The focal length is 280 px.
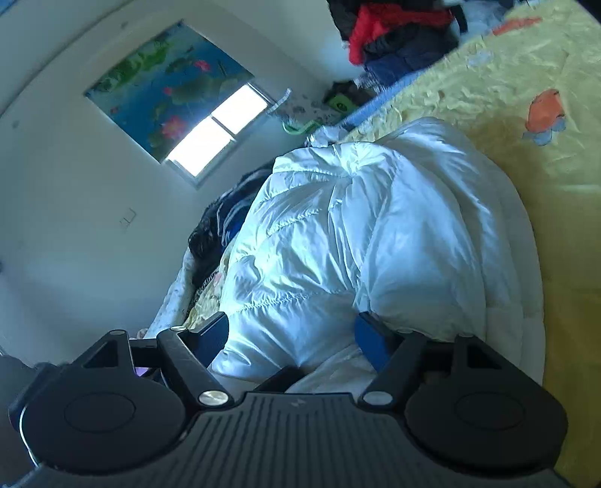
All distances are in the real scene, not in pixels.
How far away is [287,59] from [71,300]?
10.128ft

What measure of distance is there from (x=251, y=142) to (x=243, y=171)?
0.278 meters

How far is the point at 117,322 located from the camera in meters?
1.921

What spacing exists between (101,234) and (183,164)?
912 millimetres

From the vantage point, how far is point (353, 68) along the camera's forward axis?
7.045ft

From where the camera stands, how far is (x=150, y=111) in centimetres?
196.9

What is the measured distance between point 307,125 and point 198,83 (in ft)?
3.711

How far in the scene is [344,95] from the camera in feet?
7.009

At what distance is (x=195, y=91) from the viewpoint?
2.110m

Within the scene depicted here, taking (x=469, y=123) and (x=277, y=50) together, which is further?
(x=277, y=50)

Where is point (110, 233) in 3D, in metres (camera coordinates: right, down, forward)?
(-1.528, -0.150, 1.902)

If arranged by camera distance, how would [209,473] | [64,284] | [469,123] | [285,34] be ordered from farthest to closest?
1. [285,34]
2. [64,284]
3. [469,123]
4. [209,473]

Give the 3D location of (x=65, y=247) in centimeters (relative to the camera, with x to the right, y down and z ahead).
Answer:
(-194.2, -3.6, 173.6)

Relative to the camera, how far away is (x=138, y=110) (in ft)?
6.313

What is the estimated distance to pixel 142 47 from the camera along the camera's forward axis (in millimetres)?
1856

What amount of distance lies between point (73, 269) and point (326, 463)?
255.4 cm

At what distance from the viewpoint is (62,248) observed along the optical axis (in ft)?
5.654

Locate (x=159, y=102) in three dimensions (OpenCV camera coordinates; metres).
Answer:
(-1.226, -1.318, 1.994)

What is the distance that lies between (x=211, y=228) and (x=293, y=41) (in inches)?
89.72

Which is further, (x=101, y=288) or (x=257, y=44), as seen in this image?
(x=257, y=44)

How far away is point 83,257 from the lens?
5.917ft

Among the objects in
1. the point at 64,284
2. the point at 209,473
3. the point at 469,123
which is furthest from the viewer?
the point at 64,284

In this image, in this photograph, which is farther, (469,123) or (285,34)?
(285,34)
